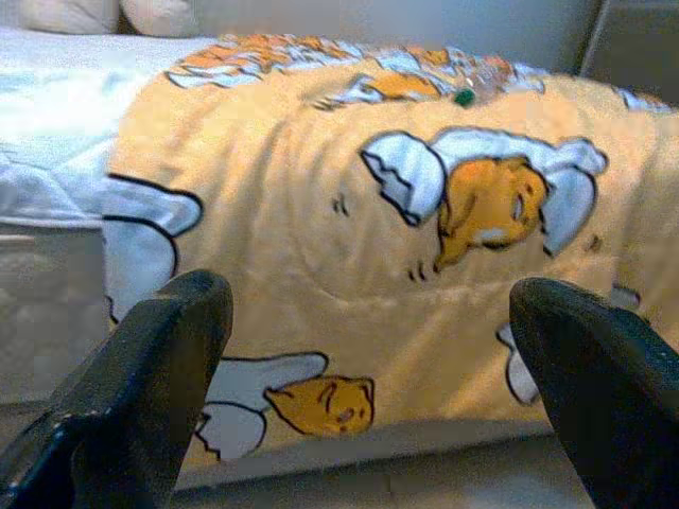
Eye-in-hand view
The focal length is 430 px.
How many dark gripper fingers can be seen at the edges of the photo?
Two

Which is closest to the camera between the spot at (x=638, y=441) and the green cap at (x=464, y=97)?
The spot at (x=638, y=441).

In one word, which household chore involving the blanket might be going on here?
Bedmaking

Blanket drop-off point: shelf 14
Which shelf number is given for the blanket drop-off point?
The blanket drop-off point is shelf 14.

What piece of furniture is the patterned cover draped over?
It is draped over a bed.

